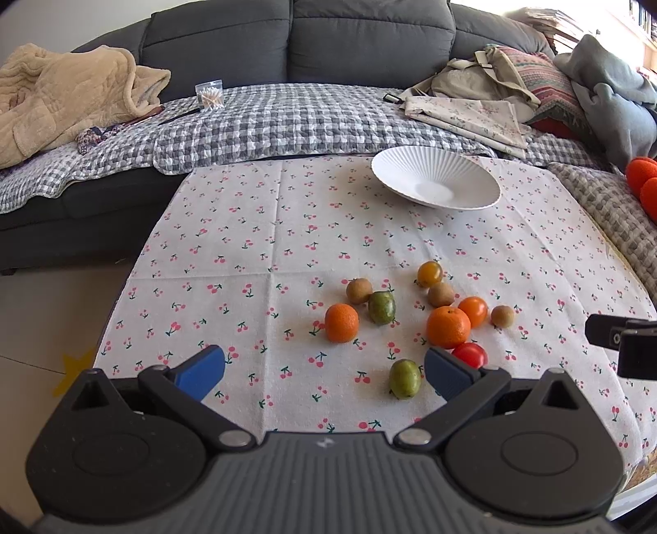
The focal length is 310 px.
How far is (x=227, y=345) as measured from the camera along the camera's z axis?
0.284 meters

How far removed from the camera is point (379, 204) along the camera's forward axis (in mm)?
444

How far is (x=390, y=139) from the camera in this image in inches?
22.23

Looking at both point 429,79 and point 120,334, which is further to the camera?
point 429,79

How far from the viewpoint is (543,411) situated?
0.190 feet

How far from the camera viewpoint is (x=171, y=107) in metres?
0.821

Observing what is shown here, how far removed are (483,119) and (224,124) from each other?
0.626 m

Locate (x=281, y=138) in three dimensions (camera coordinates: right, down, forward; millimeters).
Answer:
(-86, -272, 557)

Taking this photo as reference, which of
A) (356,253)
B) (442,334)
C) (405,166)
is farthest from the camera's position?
(405,166)

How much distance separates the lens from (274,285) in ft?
1.101

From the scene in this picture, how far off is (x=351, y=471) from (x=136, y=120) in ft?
3.532

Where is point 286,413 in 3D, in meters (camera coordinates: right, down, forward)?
(-0.032, 0.115, 0.237)

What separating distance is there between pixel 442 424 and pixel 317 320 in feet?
0.802

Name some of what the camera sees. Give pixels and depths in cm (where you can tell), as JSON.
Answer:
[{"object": "checked cover", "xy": [287, 119], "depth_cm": 57.1}, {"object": "beige blanket", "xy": [61, 107]}, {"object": "empty white ribbed bowl", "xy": [436, 183], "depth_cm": 48.8}, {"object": "cherry-print cloth", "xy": [255, 254], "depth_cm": 37.0}, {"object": "red tomato", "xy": [470, 355]}, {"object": "green fruit", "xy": [405, 378], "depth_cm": 23.7}]

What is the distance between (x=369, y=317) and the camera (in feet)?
1.010

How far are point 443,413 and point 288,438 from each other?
0.039 meters

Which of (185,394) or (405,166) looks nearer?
(185,394)

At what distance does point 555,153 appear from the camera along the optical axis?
57.9 centimetres
